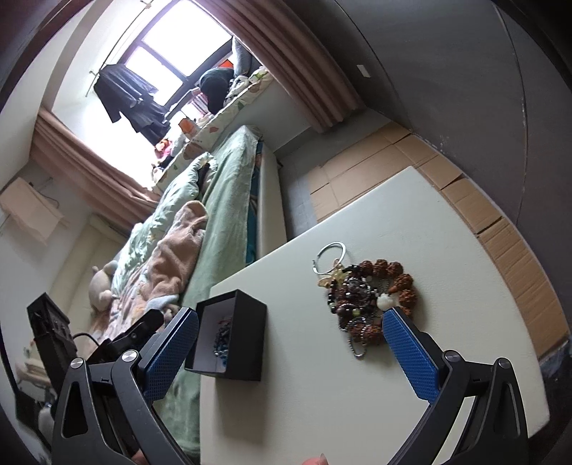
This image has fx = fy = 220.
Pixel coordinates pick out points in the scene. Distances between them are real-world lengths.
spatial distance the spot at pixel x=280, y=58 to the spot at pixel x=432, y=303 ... 1.52 m
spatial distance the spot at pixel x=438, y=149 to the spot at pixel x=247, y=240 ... 0.89 m
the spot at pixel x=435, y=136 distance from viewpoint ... 0.69 m
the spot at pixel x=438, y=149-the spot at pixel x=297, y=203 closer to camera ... the spot at pixel x=438, y=149
